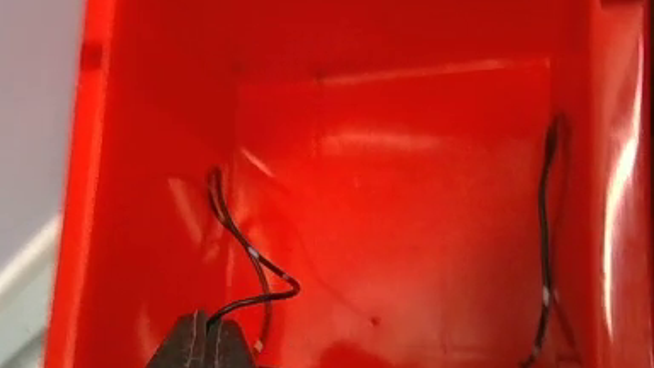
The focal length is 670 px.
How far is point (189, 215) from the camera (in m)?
0.197
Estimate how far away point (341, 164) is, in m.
0.208
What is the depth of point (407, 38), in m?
0.186
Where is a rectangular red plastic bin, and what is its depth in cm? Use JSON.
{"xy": [370, 48], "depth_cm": 19.3}
